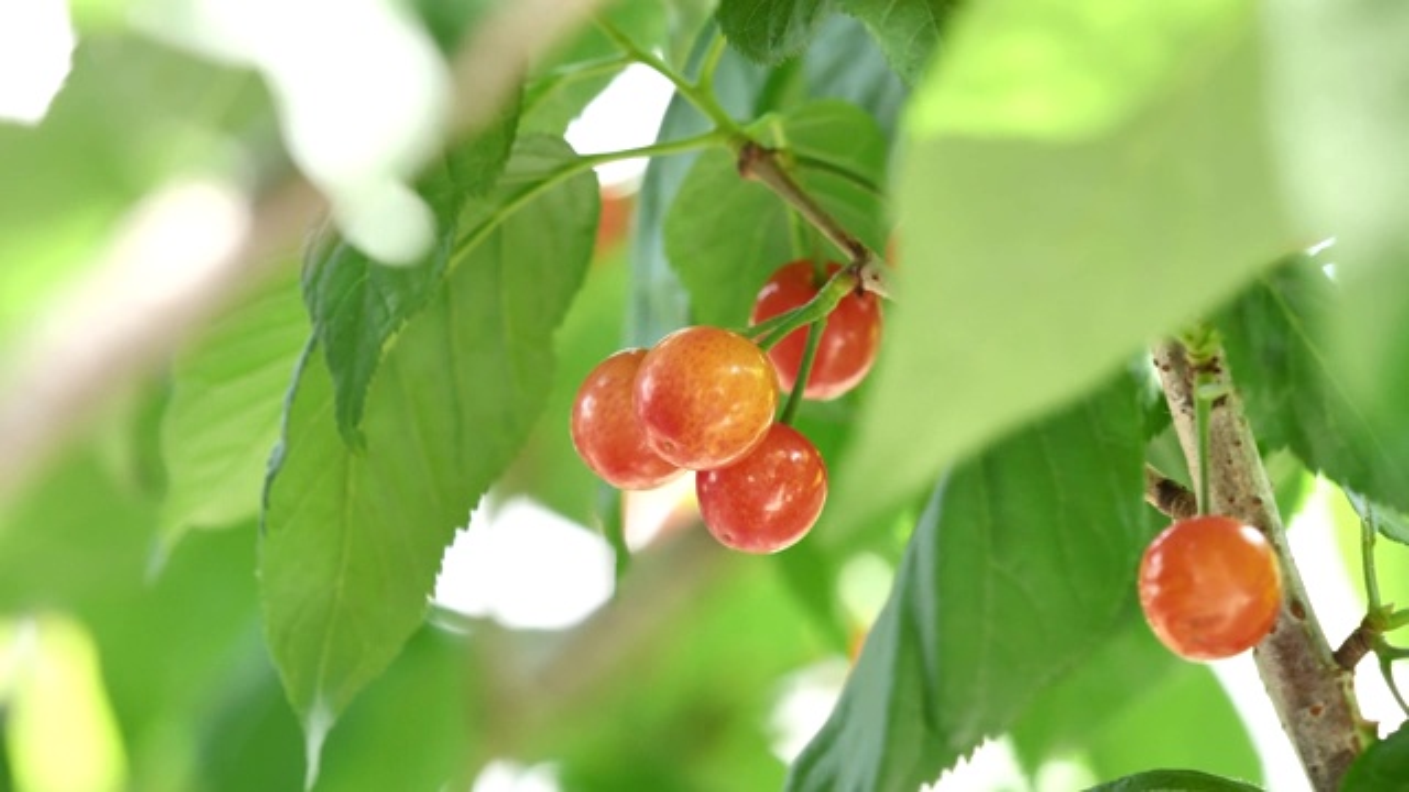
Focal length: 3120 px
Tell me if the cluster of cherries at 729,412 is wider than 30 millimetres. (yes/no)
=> yes
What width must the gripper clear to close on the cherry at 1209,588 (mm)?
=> ~19 millimetres
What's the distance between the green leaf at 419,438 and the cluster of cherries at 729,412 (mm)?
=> ~85 millimetres
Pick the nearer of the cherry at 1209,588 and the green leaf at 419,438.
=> the cherry
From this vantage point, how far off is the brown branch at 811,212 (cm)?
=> ~46.2 centimetres
